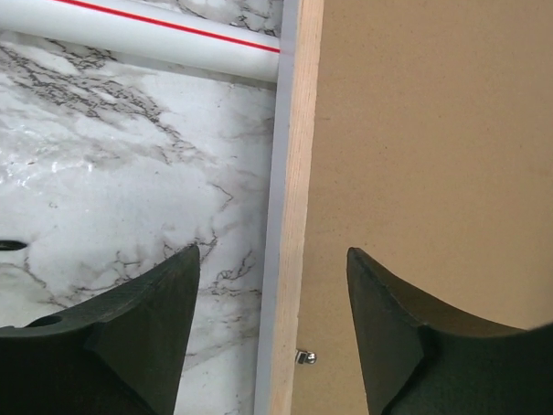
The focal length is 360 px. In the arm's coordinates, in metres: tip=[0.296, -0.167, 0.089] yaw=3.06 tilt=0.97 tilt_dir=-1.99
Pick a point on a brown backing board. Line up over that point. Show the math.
Brown backing board: at (445, 166)
Where the gripper would land: (224, 243)
Error right in the picture ≈ 0.147 m
Error up in the picture ≈ 0.051 m
Picture right, in the arm's axes = (cos(yaw), sin(yaw)) = (cos(3.06), sin(3.06)) = (-0.997, 0.082)
Picture up, in the arm's axes = (-sin(yaw), cos(yaw)) = (-0.082, -0.997)
Move = error right × picture right + error up × picture up = 0.147 × (-0.997, 0.082) + 0.051 × (-0.082, -0.997) = (-0.151, -0.039) m
Target = tip + move = (0.296, -0.167) + (-0.151, -0.039) = (0.145, -0.206) m
Length of the move = √((-0.151)² + (-0.039)²) = 0.156 m
Lined up already (within 0.02 m)? 0.156 ≥ 0.02, so no
